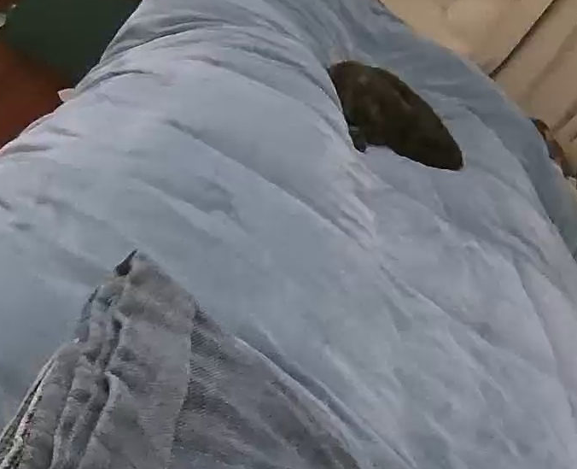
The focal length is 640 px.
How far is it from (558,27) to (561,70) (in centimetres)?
14.5

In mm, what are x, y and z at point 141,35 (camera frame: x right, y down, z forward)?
(-229, -339, 1009)

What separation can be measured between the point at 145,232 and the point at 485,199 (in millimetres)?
868

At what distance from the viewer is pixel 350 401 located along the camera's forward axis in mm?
472

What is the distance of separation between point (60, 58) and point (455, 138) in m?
1.102

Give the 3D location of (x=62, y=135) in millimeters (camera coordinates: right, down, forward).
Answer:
(-214, -102, 590)

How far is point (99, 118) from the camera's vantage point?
2.056 ft

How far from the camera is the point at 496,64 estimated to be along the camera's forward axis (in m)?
1.876

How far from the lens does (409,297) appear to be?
27.62 inches

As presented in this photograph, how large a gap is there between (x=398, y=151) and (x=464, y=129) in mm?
379

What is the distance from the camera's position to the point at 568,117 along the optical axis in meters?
1.941

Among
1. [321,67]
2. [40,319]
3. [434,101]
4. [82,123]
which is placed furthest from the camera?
[434,101]

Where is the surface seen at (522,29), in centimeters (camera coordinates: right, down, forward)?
(73.2, -65.2, 180.6)

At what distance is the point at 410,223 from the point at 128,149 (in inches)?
18.12

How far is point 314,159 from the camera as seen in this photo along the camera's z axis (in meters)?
0.804

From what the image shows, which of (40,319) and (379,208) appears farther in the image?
(379,208)

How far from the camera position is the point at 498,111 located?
163.9 centimetres

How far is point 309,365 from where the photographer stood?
1.532 feet

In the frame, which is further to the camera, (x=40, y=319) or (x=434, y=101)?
(x=434, y=101)

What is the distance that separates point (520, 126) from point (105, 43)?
1.159 m

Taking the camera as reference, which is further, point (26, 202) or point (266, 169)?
point (266, 169)

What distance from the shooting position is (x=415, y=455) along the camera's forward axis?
0.499 metres

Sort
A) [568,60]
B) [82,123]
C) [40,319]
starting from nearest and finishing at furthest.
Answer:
[40,319] → [82,123] → [568,60]
